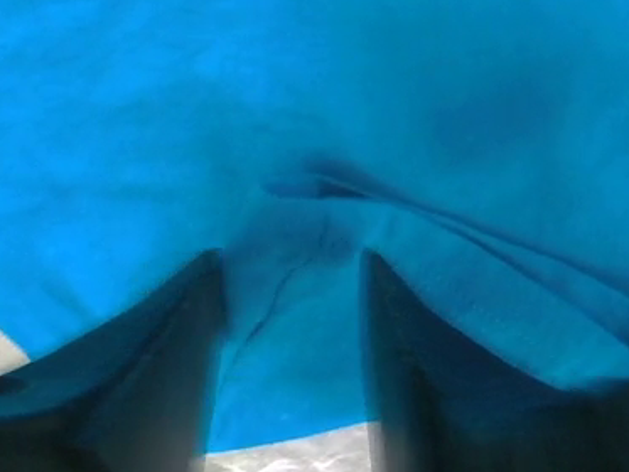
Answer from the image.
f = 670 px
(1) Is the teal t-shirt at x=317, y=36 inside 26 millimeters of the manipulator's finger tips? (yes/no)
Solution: no
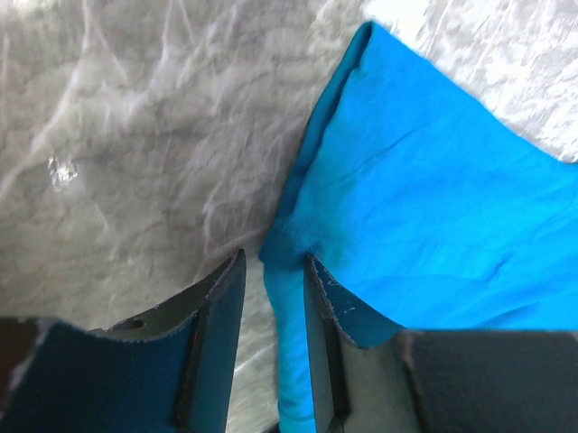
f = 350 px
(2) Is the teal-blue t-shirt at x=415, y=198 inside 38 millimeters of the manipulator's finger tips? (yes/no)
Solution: no
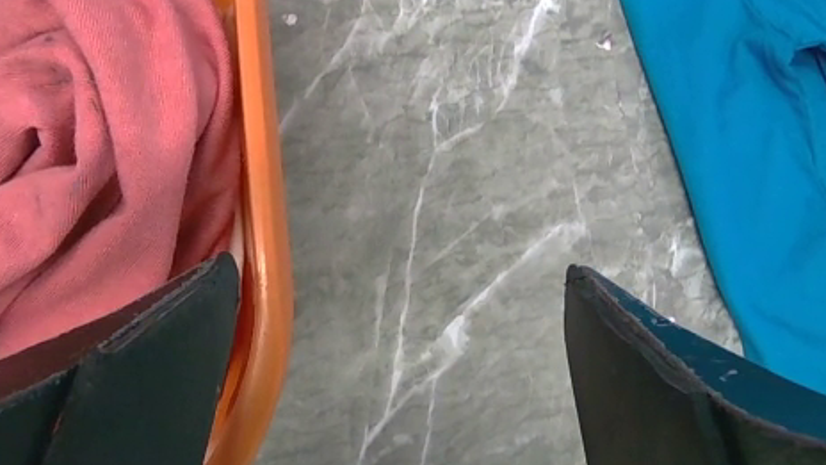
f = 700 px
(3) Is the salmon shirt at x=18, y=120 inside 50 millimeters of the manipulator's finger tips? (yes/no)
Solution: no
